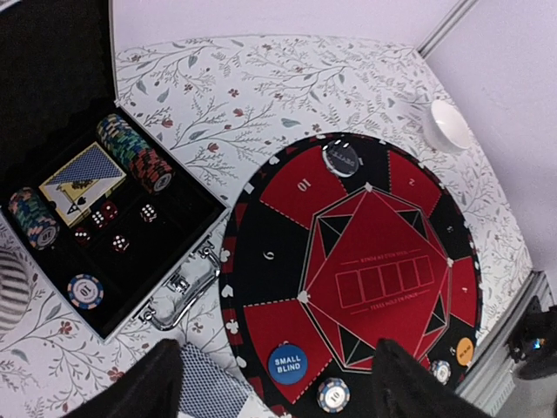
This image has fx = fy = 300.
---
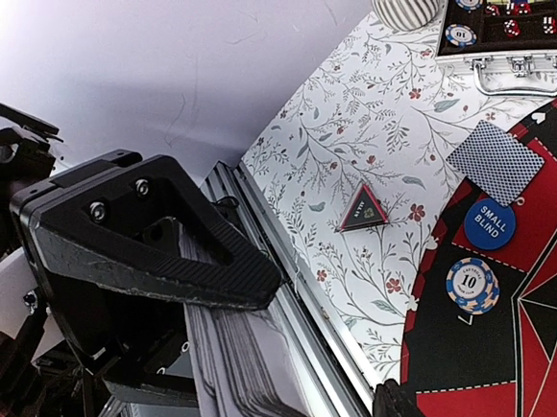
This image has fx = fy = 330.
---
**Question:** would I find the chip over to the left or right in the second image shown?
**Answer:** right

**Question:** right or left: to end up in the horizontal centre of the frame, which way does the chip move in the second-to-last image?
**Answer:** right

